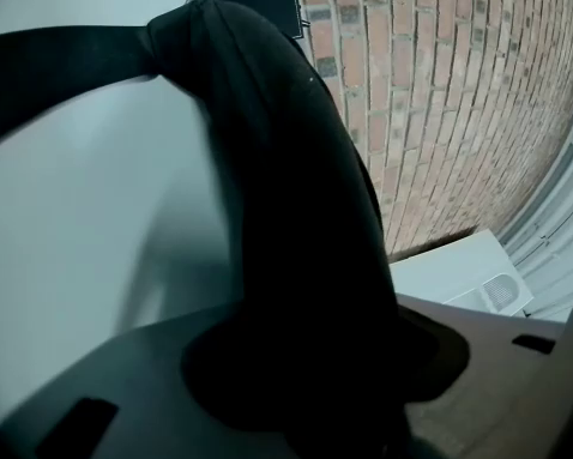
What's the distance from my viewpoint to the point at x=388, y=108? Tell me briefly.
In camera coordinates, the point at x=388, y=108 has a depth of 327 millimeters.
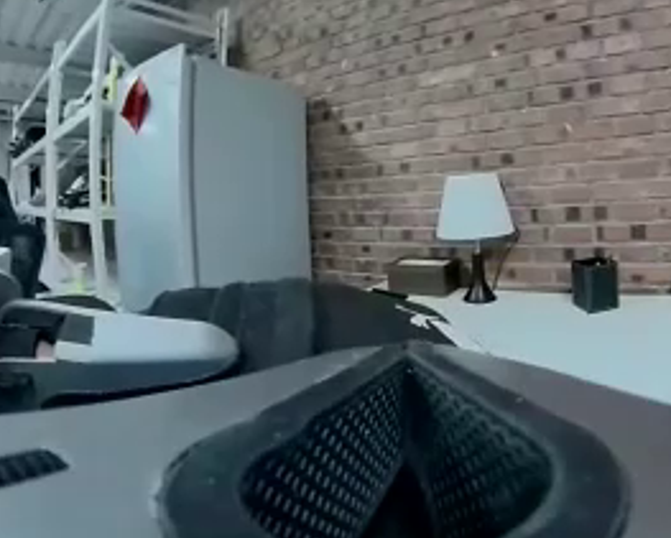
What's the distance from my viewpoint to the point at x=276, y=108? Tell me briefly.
In camera coordinates, the point at x=276, y=108 has a depth of 1302 millimeters.
